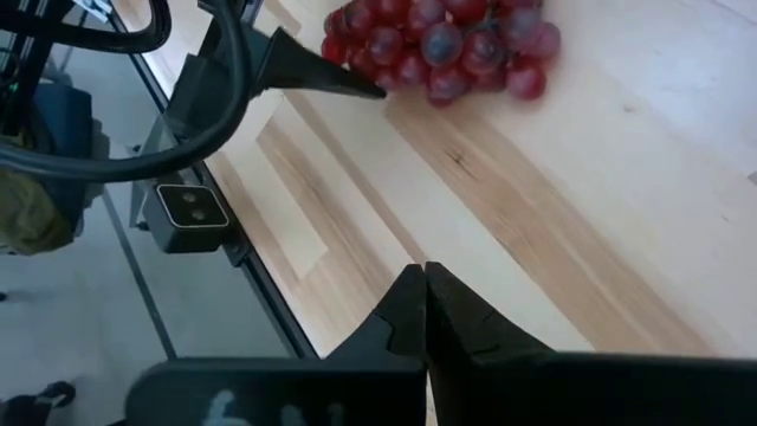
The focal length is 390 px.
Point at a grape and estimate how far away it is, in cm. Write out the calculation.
Pixel: (438, 34)
Edges: (422, 52), (462, 35)
Size in pixels = √((462 − 422)² + (52 − 35)²) = 43 px
Real size ≈ 2.0 cm
Depth = focal length × real size ÷ size in pixels = 390 × 2.0 ÷ 43 = 18.1 cm
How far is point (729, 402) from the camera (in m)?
0.035
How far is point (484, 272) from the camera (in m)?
0.199
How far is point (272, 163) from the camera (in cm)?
28.3
